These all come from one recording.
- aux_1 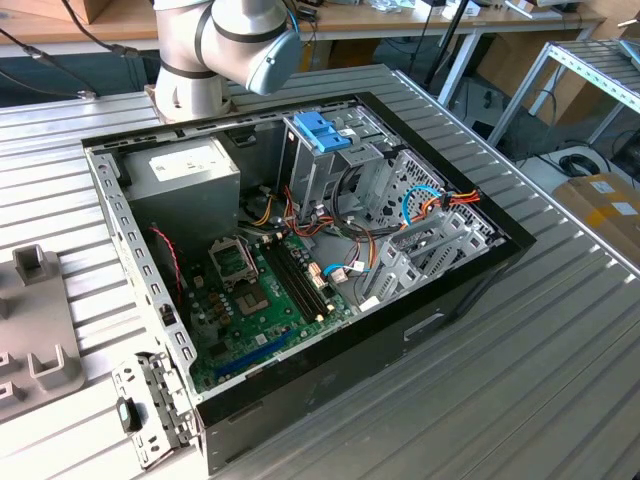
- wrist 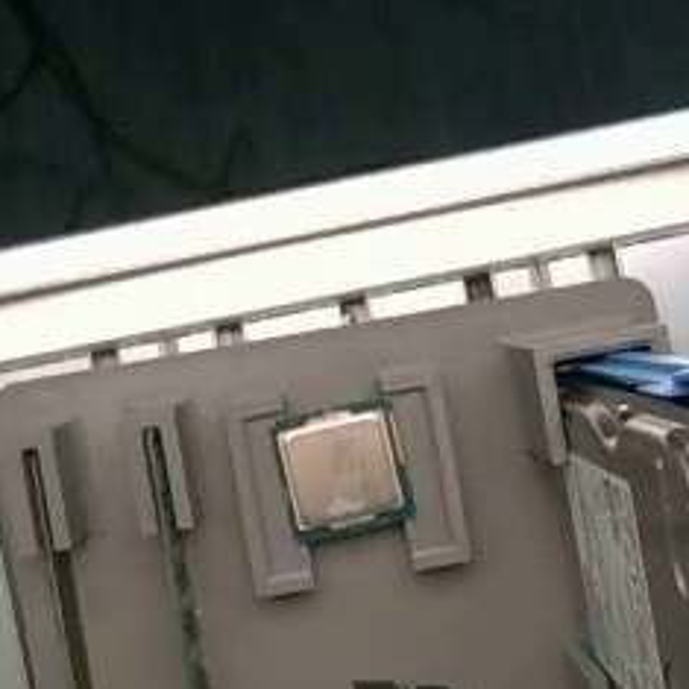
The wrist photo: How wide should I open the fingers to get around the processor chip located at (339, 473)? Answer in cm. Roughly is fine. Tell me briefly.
Something like 3 centimetres.
